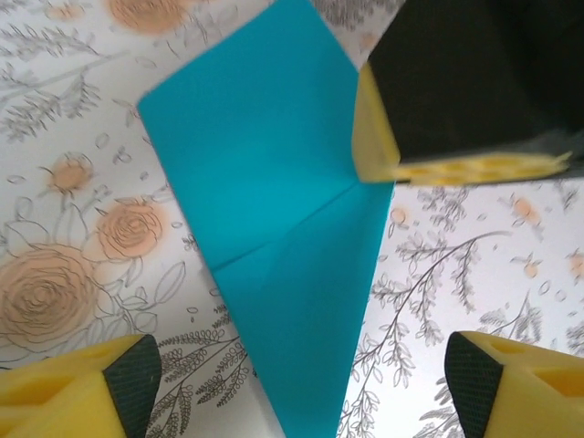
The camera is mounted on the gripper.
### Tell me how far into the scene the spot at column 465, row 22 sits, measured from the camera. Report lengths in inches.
~3.3 in.

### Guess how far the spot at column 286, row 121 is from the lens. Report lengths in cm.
~16.0 cm.

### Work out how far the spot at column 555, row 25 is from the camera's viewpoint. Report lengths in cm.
~7.3 cm.

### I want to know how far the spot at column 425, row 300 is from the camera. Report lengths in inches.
~7.3 in.

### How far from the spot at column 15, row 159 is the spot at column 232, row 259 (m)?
~0.109 m.

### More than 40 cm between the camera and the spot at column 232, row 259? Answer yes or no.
No.

